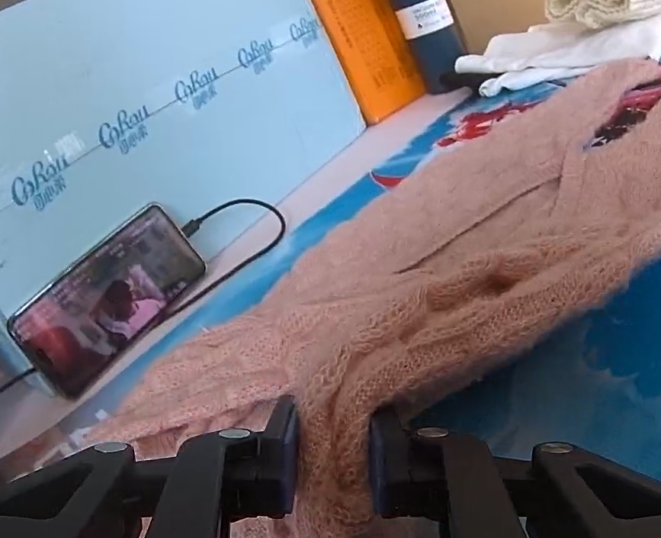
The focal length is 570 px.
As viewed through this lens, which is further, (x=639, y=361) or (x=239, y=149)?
(x=239, y=149)

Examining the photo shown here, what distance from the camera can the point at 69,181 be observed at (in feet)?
1.290

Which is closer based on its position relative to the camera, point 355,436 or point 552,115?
point 355,436

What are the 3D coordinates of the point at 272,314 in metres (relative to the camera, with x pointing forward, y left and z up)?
(0.292, 0.030, -0.023)

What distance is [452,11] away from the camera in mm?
693

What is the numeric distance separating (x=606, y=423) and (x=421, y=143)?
38.9 cm

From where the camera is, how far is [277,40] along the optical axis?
1.828 feet

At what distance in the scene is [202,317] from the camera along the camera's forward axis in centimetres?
38.7

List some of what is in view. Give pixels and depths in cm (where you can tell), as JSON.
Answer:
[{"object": "light blue foam board", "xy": [122, 111], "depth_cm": 42.8}, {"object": "pink knitted sweater", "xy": [496, 248]}, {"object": "dark blue bottle", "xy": [412, 4], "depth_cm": 62.5}, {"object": "phone", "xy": [110, 297], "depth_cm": 40.0}]

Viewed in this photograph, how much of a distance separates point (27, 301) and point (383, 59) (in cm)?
50.3

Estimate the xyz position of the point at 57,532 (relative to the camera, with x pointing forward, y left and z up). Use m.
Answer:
(0.065, 0.037, -0.036)

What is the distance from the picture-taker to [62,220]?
388 millimetres

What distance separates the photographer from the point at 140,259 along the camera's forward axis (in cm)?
42.2

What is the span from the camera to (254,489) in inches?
3.84

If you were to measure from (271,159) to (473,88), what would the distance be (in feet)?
0.788

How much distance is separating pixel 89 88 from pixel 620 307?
15.69 inches

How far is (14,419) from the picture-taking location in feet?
1.243

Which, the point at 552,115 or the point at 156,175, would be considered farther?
the point at 156,175
